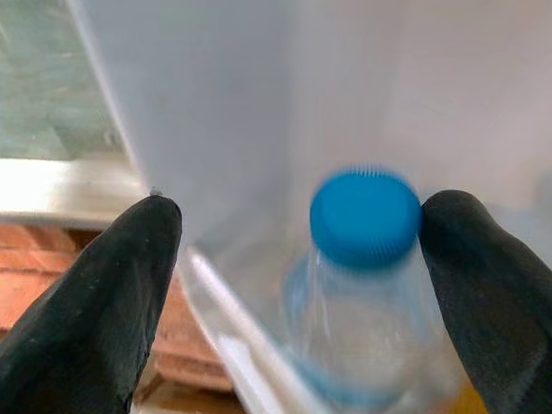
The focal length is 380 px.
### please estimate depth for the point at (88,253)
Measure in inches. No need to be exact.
about 3 in

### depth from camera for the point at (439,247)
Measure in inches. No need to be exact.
about 4 in

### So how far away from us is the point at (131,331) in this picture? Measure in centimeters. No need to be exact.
about 7 cm

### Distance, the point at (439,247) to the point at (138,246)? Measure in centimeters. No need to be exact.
about 7 cm

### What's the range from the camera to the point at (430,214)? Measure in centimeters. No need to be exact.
about 9 cm

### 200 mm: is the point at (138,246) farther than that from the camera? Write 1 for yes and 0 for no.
0

